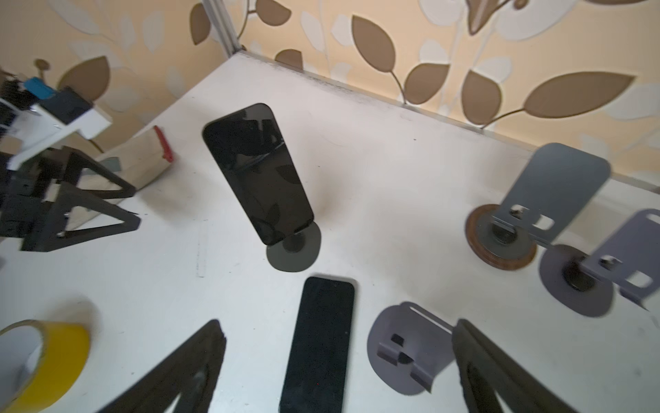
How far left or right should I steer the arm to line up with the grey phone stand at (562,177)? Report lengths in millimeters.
right 240 mm
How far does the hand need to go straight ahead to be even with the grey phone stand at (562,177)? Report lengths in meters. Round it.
roughly 0.17 m
